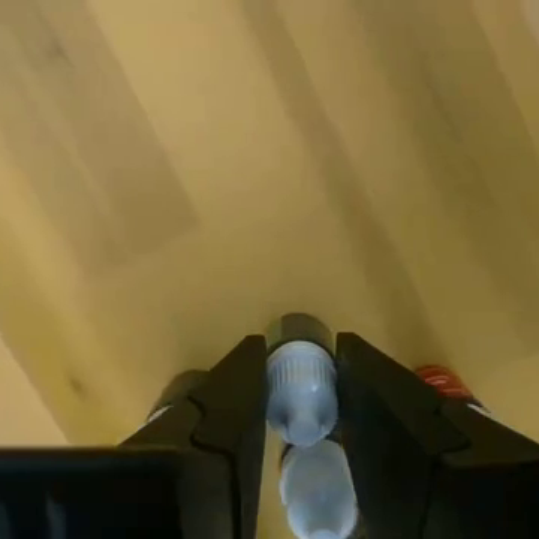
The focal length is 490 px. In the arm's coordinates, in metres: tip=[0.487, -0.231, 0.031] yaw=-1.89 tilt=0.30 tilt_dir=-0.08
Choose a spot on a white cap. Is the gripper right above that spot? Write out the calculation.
White cap: pixel (303, 403)
Spot straight below the gripper: (306, 358)
Gap right in the image ≈ -0.001 m
Gap up in the image ≈ -0.004 m
Image right, in the arm's axes = (cos(yaw), sin(yaw)) = (cos(-1.89), sin(-1.89)) = (-0.314, -0.949)
Image up, in the arm's axes = (-sin(yaw), cos(yaw)) = (0.949, -0.314)
Move = gap right × image right + gap up × image up = -0.001 × (-0.314, -0.949) + (-0.004) × (0.949, -0.314) = (-0.003, 0.002) m
Goal = tip + move = (0.487, -0.231) + (-0.003, 0.002) = (0.484, -0.229) m
Length of the move = √((-0.003)² + 0.002²) = 0.004 m
Lined up (within 0.02 m)? 0.004 < 0.02, so yes
